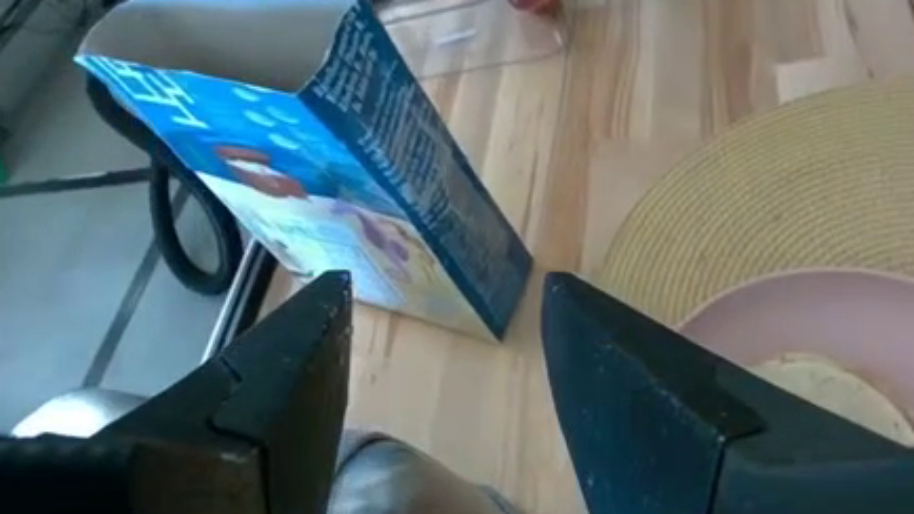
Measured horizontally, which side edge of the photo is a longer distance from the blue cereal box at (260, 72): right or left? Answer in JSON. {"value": "right"}
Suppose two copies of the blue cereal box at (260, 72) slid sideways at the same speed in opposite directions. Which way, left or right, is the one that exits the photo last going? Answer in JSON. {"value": "right"}
